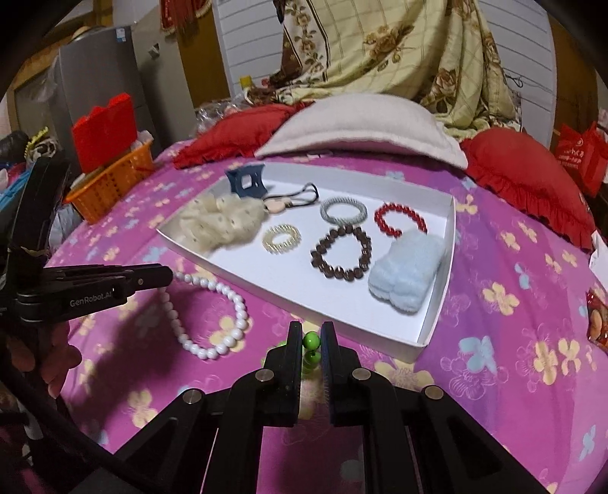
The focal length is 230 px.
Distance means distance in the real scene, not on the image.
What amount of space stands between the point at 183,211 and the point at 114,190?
16.18 inches

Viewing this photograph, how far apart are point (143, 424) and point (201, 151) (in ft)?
2.082

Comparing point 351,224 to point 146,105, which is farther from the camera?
point 146,105

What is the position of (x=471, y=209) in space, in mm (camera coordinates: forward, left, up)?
(264, -234, 85)

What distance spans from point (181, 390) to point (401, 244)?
224mm

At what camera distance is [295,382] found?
75 mm

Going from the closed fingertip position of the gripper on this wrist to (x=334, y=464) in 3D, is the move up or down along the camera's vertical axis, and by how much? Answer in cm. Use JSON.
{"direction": "down", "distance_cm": 8.8}

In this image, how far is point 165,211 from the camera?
381 mm

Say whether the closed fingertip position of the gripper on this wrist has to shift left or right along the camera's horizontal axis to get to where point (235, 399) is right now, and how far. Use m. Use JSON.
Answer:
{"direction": "left", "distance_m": 0.023}

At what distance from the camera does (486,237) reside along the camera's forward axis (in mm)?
223

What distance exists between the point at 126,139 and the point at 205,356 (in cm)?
66.2

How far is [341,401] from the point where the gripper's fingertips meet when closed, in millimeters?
62

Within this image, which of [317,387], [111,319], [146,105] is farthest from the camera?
[146,105]

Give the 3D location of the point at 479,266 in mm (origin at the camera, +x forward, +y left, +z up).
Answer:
(200, -185, 4)

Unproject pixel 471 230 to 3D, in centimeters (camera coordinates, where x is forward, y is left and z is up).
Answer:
(23.9, -20.7, 5.0)

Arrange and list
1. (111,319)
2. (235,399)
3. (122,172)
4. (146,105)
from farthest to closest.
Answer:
(146,105) > (122,172) > (111,319) > (235,399)

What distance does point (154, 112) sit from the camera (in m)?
1.234

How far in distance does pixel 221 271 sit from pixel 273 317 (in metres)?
0.068

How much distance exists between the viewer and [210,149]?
1.752ft

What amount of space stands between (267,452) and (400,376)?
0.108m

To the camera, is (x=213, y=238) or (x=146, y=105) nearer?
(x=213, y=238)

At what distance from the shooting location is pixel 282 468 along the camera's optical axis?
11.2cm

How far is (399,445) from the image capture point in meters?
0.044

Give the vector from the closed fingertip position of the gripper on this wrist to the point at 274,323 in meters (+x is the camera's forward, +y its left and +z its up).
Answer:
(0.064, 0.028, -0.009)

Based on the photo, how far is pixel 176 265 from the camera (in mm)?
265

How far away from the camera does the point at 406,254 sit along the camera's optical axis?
0.178 meters
